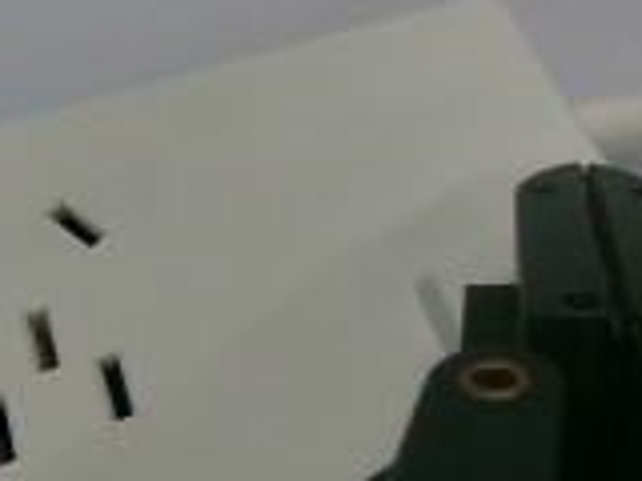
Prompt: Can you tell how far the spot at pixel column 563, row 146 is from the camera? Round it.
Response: approx. 12 cm

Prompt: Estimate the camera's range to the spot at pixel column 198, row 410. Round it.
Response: approx. 10 cm

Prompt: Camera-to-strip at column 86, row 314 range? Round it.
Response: approx. 11 cm

